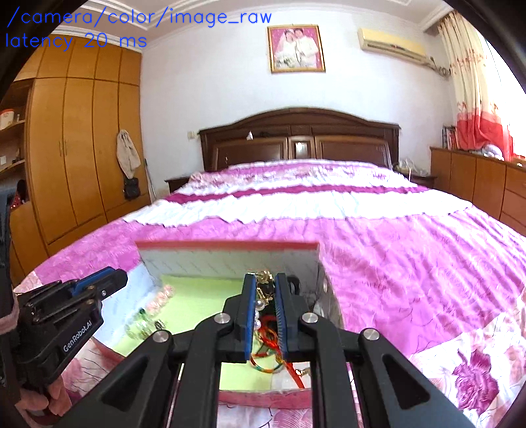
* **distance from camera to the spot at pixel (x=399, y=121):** 151 centimetres
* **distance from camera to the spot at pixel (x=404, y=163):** 156 centimetres
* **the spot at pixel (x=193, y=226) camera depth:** 50 centimetres
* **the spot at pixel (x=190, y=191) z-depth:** 110 centimetres
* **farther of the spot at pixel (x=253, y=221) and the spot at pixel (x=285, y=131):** the spot at pixel (x=285, y=131)
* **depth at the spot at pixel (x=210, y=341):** 6 centimetres
